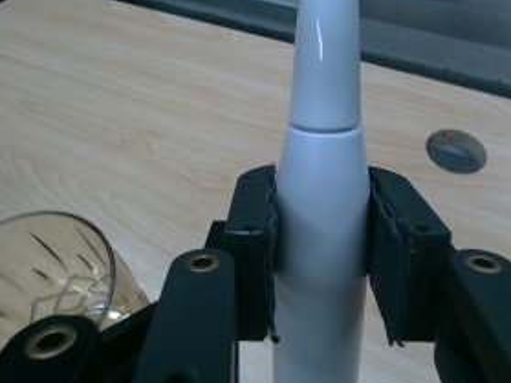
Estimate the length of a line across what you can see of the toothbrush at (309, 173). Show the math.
True size ≈ 2.0 cm
Opposite edges: (277, 173), (367, 175)
Size in pixels = √((367 − 277)² + (175 − 173)²) = 90 px
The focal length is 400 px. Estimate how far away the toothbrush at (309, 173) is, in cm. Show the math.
Depth = focal length × true size ÷ size in pixels = 400 × 2.0 ÷ 90 = 8.9 cm
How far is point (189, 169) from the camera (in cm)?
32.2
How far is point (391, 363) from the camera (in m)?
0.232
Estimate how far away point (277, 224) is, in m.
0.090
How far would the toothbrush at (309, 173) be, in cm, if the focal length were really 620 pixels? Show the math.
Depth = focal length × true size ÷ size in pixels = 620 × 2.0 ÷ 90 = 13.8 cm
